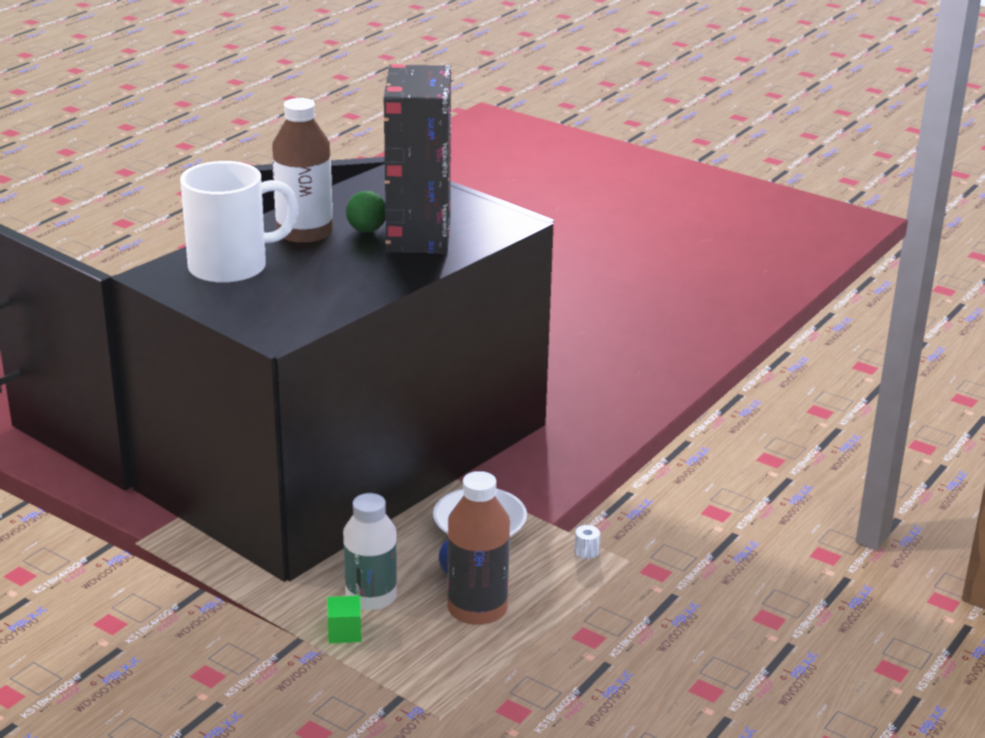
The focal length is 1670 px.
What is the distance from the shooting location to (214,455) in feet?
5.356

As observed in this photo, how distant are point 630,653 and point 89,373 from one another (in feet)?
4.376

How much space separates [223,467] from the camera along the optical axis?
64.15 inches

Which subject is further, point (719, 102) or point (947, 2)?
point (719, 102)

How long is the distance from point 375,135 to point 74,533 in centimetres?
195.4

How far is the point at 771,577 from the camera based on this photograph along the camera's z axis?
2970 mm

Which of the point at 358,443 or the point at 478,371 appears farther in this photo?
the point at 478,371

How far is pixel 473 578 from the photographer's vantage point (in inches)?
61.23

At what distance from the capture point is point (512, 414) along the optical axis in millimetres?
1831

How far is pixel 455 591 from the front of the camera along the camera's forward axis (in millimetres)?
1574

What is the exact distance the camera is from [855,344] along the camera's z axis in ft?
12.151

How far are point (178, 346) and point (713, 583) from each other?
1568 millimetres

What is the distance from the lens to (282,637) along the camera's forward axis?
2804mm

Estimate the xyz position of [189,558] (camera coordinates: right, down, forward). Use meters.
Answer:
(-0.302, 0.189, 1.664)

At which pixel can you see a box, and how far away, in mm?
(417,158), 1642 mm

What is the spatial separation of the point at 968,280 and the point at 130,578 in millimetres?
2138

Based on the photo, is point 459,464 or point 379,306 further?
point 459,464

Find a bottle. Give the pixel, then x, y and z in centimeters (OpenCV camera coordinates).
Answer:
[370,553], at (-11.4, 17.4, 156.6)

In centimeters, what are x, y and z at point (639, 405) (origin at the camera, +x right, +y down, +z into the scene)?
(17.0, 4.3, 193.1)
